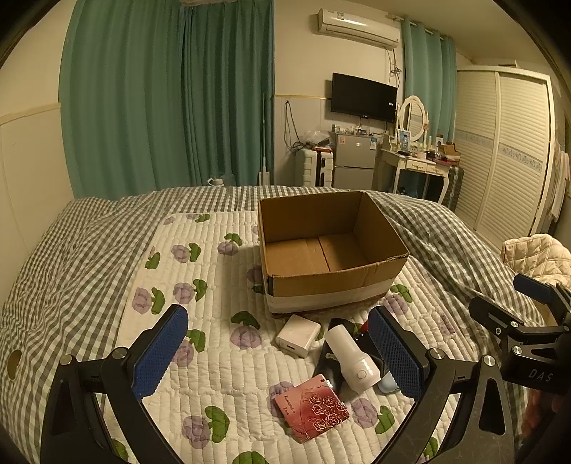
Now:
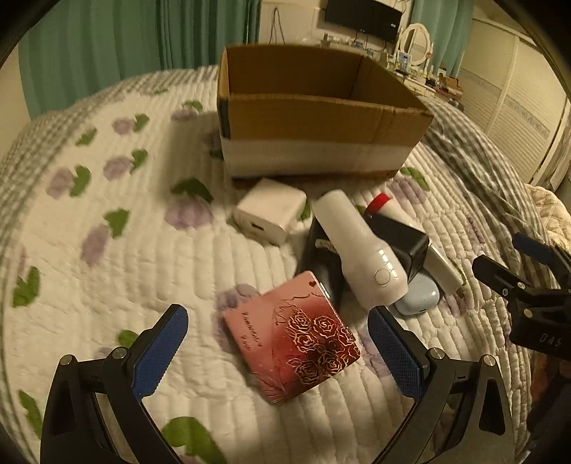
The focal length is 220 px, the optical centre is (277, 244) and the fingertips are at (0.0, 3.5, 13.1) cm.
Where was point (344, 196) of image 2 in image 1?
[343, 328]
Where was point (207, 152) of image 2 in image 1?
[251, 288]
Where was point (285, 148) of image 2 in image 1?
[306, 298]
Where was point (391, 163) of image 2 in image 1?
[381, 290]
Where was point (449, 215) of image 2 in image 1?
[426, 317]
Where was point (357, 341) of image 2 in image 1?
[349, 409]
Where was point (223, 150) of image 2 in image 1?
[269, 301]
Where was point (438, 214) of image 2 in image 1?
[416, 319]
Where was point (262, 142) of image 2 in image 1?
[293, 298]
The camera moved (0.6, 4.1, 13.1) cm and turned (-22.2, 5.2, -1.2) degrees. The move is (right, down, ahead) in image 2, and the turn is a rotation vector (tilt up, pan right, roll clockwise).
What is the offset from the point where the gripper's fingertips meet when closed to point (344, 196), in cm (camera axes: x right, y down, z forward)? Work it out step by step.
Same point in image 1: (343, 328)
Lens distortion: too large to triangulate
Depth ~ 17.3 cm
Right of the camera ~ 5.6 cm
Down from the camera ~ -3.9 cm
Offset = (right, down, depth) - fingertips = (5.6, -3.9, 17.3) - (0.0, 3.5, 13.1) = (5.6, -7.4, 4.2) cm
Between the fingers? no
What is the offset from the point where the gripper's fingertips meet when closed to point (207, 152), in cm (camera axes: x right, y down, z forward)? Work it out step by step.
Same point in image 1: (251, 288)
Lens distortion: too large to triangulate
Depth ~ 24.5 cm
Right of the camera ~ -8.5 cm
Down from the camera ~ -11.3 cm
Offset = (right, down, depth) - fingertips = (-8.5, -11.3, 24.5) - (0.0, 3.5, 13.1) = (-8.5, -14.8, 11.4) cm
Between the fingers? no
